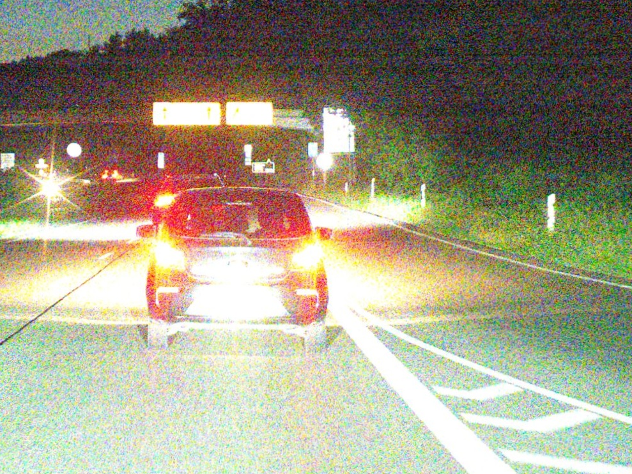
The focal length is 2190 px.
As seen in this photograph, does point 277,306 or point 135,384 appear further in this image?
point 277,306

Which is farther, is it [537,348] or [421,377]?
[537,348]

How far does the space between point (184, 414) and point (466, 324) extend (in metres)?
9.28

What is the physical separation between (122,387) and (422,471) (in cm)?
492

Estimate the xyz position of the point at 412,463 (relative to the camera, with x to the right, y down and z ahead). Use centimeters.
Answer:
(53, 124, 1212)

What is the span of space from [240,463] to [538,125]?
52.5 m

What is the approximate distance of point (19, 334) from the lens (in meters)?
21.4

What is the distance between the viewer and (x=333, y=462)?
39.6 feet

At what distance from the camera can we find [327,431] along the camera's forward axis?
1367cm

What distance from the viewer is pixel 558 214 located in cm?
4731

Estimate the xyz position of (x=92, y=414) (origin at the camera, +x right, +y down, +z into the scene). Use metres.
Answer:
(-1.45, 1.15, 14.24)

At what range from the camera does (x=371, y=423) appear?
46.4ft

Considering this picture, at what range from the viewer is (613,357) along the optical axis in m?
19.7

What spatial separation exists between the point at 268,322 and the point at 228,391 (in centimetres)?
226

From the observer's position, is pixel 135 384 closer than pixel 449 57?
Yes

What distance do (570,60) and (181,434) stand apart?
40473 millimetres

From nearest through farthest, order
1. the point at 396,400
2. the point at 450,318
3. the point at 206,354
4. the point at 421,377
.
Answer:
the point at 396,400 → the point at 421,377 → the point at 206,354 → the point at 450,318

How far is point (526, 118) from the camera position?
66.7 m

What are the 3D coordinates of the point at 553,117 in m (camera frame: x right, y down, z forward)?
(6.68, -3.34, 62.20)

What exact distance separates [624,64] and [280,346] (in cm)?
2351

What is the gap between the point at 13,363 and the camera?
18.1 m

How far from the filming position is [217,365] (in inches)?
718

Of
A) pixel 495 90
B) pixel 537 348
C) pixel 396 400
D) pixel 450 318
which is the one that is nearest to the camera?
pixel 396 400
